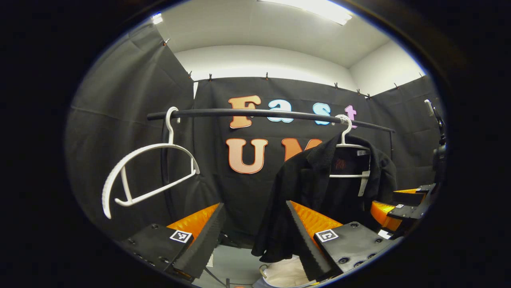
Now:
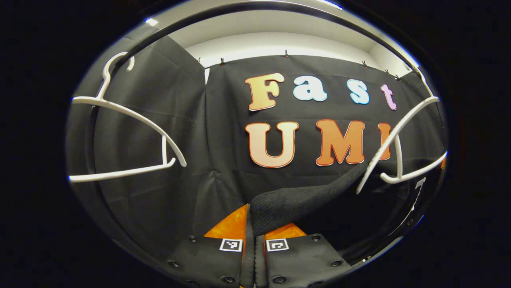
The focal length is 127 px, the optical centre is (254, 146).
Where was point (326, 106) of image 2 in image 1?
[292, 127]
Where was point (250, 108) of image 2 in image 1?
[231, 125]
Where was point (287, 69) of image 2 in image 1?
[265, 91]
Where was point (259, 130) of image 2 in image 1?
[237, 144]
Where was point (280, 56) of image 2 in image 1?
[261, 78]
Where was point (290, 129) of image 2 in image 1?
[261, 145]
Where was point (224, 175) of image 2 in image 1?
[207, 179]
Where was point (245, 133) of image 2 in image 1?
[226, 145]
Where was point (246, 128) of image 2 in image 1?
[227, 142]
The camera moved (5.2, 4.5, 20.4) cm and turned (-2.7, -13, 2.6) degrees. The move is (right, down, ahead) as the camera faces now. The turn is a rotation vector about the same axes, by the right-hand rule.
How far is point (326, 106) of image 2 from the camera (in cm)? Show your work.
Match in image 1: (292, 127)
Lens distortion: too large to triangulate
Estimated depth: about 65.0 cm
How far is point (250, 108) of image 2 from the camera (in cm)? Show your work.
Match in image 1: (231, 125)
Lens distortion: too large to triangulate
Estimated depth: about 74.1 cm
